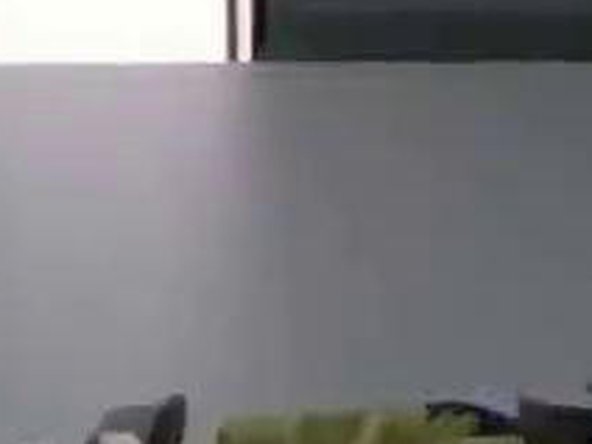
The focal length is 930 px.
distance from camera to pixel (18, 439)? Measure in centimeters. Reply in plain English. Pixel (18, 439) sits 28.8 cm from the camera.
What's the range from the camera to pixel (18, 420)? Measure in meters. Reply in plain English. From the lens, pixel (18, 420) is about 0.297 m away.
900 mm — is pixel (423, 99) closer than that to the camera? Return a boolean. True
